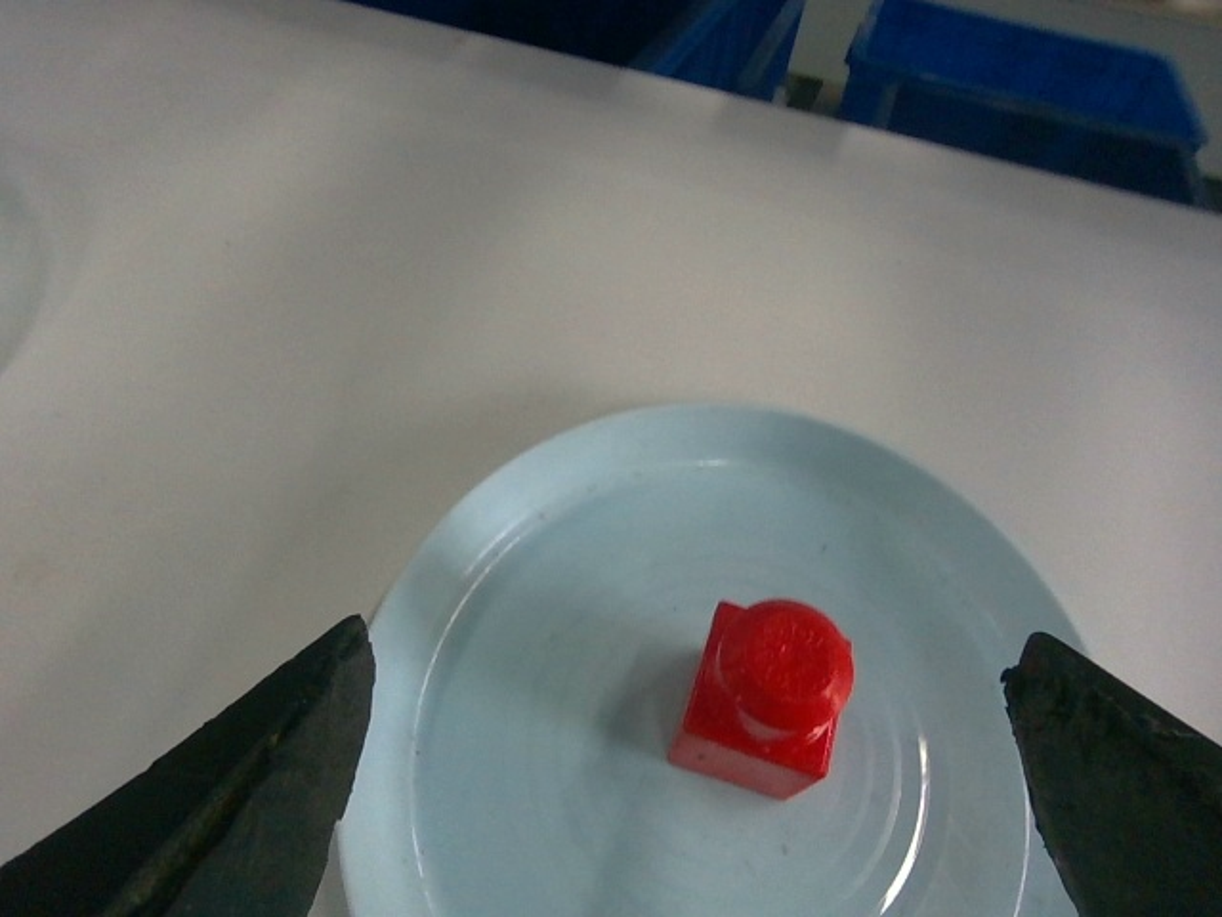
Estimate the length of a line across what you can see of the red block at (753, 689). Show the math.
Actual size: about 3.1 cm
Edge pixels: (697, 671), (839, 717)
Size in pixels = sqrt((839 - 697)^2 + (717 - 671)^2) = 149 px
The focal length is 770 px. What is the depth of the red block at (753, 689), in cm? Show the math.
Distance = focal length * actual size / size in pixels = 770 * 3.1 / 149 = 16.0 cm
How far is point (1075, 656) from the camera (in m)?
0.092
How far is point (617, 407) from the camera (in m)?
0.254
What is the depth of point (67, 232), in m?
0.293
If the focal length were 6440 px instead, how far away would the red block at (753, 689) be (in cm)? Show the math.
Distance = focal length * actual size / size in pixels = 6440 * 3.1 / 149 = 134.0 cm
